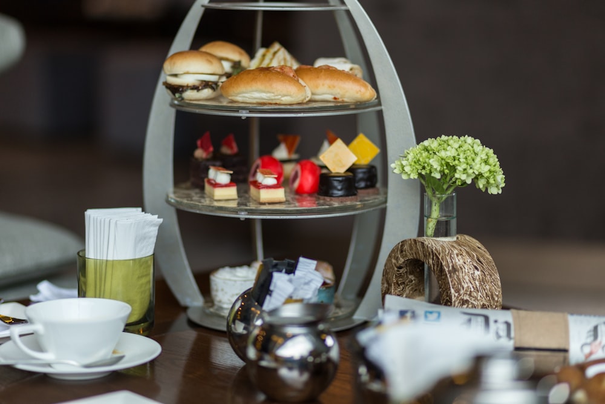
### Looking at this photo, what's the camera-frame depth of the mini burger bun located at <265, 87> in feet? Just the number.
4.7

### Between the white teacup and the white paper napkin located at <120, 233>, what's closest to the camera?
white teacup

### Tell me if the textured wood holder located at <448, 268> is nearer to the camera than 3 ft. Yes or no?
no

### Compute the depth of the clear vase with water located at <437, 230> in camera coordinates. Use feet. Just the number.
4.5

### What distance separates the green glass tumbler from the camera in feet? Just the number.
4.5

